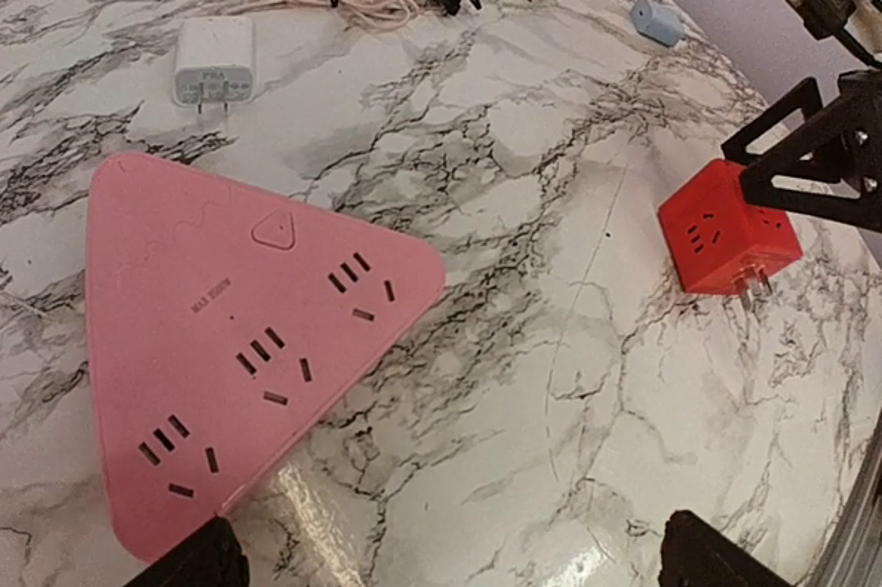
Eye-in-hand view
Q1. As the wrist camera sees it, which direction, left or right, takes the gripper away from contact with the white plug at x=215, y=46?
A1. right

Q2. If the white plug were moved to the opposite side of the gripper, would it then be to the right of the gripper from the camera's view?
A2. yes

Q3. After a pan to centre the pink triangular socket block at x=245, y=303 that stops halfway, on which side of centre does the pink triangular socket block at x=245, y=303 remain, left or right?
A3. left

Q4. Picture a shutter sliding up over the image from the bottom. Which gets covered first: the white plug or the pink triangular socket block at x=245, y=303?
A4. the pink triangular socket block

